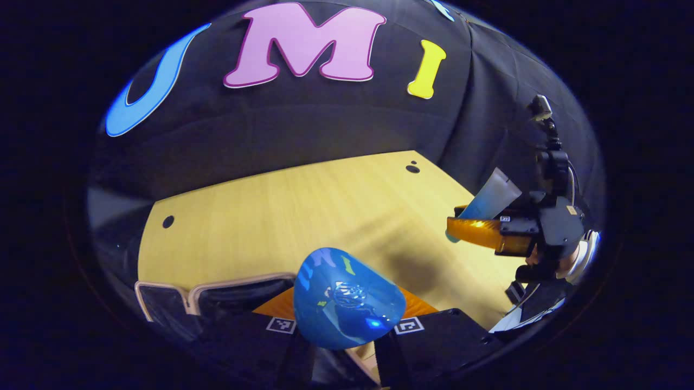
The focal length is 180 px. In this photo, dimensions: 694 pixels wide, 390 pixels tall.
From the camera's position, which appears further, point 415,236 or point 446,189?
point 446,189

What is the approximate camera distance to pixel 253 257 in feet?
0.990

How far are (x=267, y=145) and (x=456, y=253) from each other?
0.577 metres

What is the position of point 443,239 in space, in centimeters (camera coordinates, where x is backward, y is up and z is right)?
(-37.8, -11.9, 24.4)

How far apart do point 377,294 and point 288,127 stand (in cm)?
44.3

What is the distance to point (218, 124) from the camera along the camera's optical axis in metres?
0.289

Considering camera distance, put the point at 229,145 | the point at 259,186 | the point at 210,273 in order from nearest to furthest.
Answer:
the point at 210,273, the point at 229,145, the point at 259,186

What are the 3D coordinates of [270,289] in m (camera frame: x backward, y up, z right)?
(-0.211, -0.157, -0.115)

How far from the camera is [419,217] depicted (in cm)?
43.3

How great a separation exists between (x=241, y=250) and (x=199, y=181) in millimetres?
307

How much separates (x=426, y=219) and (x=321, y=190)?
30.1cm

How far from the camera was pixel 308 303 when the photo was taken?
0.232ft

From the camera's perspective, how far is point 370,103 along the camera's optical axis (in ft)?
1.392

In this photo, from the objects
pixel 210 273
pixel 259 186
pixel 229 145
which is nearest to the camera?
pixel 210 273

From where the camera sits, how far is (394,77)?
367 mm

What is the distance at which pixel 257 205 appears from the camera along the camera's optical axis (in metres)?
0.410

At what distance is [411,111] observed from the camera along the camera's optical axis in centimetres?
49.4

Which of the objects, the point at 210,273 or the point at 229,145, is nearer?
the point at 210,273

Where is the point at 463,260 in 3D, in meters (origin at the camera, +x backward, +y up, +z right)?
(-0.324, -0.171, 0.282)

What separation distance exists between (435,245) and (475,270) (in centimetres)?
13.5

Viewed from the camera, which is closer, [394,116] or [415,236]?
[415,236]

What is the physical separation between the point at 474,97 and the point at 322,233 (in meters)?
0.896

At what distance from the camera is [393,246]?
0.360 m
